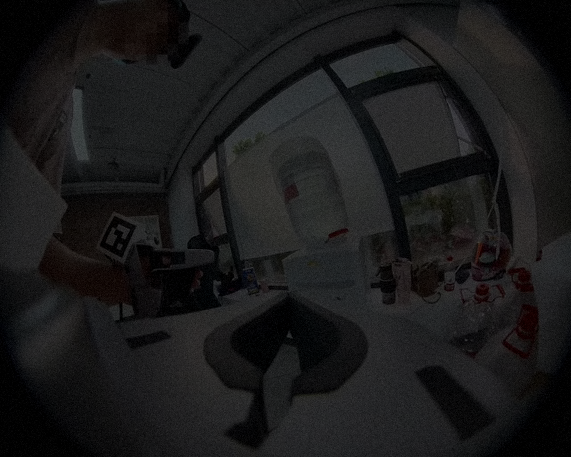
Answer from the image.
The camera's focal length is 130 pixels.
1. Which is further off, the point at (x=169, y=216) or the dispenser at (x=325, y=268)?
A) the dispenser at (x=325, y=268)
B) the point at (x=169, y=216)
B)
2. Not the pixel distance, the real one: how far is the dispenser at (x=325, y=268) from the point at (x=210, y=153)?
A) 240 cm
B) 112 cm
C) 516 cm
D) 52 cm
A)
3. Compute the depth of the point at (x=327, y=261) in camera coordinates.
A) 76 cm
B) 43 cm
B)
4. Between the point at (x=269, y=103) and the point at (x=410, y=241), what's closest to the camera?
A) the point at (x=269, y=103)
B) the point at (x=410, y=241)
B)
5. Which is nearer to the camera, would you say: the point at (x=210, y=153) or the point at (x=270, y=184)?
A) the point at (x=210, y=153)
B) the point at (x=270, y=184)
B)
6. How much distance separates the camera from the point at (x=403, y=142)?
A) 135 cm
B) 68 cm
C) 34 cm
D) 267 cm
B)
